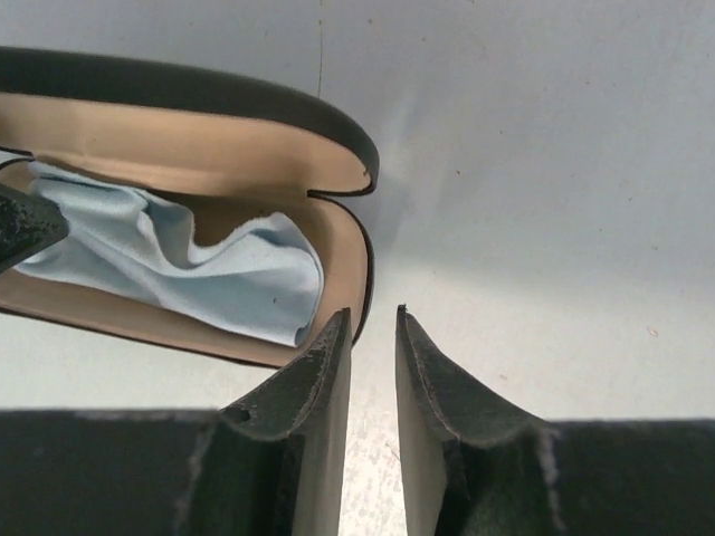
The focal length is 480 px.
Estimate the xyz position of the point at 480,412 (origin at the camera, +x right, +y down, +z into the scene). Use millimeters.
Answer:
(19, 23, 74)

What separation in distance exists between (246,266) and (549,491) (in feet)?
0.506

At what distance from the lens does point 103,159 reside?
0.169 m

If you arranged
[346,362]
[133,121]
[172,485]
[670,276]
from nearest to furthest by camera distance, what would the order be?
[172,485] → [346,362] → [133,121] → [670,276]

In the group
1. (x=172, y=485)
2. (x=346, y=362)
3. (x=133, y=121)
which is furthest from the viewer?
(x=133, y=121)

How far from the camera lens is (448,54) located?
6.56 inches

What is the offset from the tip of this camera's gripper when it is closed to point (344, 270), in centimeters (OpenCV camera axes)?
(-0.9, -1.6, 2.8)

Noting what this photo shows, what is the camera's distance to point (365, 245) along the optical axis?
18.1cm

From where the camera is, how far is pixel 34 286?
0.634 ft

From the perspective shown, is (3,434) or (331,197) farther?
(331,197)

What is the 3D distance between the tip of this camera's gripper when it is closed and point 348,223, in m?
0.043

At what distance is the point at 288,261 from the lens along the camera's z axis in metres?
0.172

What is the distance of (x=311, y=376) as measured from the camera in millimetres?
94

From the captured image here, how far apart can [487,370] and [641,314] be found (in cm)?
5.9

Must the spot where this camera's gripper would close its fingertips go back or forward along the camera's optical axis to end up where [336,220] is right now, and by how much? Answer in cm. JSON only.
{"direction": "forward", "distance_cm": 2.6}

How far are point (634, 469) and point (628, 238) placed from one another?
0.517ft

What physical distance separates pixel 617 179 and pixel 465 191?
0.171 ft

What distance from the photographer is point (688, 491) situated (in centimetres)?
2.9

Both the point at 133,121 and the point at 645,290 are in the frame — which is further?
the point at 645,290

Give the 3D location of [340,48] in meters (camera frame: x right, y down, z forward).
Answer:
(-0.006, -0.079, 0.173)

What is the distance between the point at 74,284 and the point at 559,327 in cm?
18.6

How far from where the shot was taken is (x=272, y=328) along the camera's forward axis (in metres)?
0.176

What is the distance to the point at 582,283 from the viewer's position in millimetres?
171

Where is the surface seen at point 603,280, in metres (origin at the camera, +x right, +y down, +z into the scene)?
(0.089, 0.005, 0.169)

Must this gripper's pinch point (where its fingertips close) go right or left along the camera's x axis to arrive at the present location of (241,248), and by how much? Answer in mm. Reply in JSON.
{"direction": "left", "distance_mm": 45}

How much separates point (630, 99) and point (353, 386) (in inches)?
5.71
